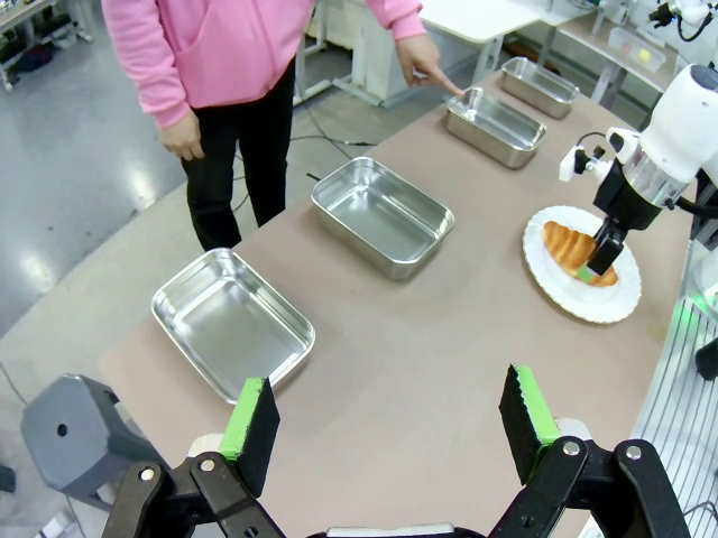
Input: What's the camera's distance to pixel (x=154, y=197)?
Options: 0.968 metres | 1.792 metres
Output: 1.792 metres
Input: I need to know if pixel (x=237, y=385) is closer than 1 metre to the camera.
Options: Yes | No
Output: Yes
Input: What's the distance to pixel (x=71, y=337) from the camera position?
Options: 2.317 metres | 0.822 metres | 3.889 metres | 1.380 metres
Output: 1.380 metres
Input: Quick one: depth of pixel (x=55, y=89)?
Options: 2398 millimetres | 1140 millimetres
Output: 2398 millimetres
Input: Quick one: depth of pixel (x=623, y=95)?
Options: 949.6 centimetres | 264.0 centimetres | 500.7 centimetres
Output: 264.0 centimetres
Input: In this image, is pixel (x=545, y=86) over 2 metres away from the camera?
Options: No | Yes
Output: No
